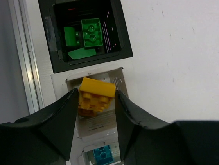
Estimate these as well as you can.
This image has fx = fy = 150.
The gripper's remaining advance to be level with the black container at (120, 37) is 8.5cm.
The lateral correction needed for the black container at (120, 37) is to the right.
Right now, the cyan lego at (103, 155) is 18.9cm from the gripper tips.
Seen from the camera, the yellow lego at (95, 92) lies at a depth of 14.7cm.
